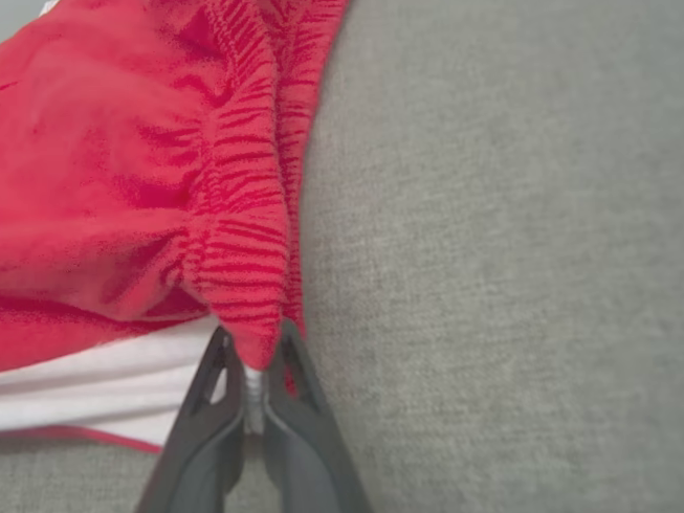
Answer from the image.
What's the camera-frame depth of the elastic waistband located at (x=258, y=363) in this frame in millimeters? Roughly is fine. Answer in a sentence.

From where the picture was taken, the elastic waistband located at (x=258, y=363) is about 90 mm away.

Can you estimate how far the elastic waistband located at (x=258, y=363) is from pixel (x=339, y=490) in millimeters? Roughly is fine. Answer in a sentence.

Pixel (x=339, y=490) and the elastic waistband located at (x=258, y=363) sit about 33 mm from each other.

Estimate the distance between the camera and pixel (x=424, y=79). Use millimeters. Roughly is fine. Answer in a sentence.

The camera's distance to pixel (x=424, y=79) comes out to 149 mm.

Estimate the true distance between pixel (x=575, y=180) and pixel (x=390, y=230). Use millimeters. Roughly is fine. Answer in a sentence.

The segment joining pixel (x=575, y=180) and pixel (x=390, y=230) has a length of 38 mm.

